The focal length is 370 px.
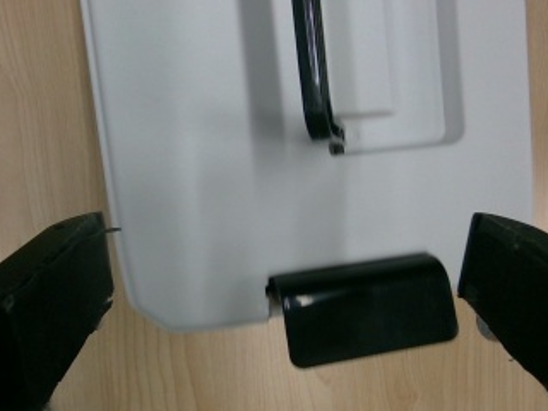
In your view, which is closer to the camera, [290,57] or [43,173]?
[290,57]

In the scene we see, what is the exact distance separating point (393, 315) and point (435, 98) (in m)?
0.09

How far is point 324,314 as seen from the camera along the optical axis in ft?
0.43

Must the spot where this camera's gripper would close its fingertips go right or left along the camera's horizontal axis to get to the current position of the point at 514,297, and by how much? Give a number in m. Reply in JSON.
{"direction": "right", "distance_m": 0.046}

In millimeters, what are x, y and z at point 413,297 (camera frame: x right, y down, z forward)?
(50, 33, 137)

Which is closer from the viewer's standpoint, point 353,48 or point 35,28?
point 353,48

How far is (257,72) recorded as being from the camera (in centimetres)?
13.7

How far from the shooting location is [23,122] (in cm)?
25.1

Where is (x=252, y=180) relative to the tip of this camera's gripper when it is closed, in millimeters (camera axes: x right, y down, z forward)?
(-11, -16, 26)

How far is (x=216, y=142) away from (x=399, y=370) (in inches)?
11.06

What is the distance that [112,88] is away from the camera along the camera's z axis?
128mm

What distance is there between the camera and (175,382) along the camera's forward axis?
285 mm

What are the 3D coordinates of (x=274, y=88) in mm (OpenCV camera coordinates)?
(0, -44, 138)

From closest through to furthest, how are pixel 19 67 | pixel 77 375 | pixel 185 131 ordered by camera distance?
pixel 185 131, pixel 19 67, pixel 77 375

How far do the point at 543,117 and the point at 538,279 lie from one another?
0.33m

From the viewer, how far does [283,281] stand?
0.14 m

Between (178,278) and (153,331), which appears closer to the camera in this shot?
(178,278)

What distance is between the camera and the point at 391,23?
0.15m

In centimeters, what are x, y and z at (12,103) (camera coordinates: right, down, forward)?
(-18.2, -7.1, 24.9)

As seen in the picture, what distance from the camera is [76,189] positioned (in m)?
0.26

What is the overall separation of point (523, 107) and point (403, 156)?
60mm

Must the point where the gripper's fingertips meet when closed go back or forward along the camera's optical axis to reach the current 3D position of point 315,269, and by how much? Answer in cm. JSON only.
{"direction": "forward", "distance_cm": 3.2}

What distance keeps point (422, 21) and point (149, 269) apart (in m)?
0.15

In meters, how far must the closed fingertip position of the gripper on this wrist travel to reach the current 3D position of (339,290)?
0.04

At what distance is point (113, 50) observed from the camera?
12.7 cm

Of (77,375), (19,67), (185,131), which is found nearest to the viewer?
(185,131)

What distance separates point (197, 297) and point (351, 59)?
0.11m
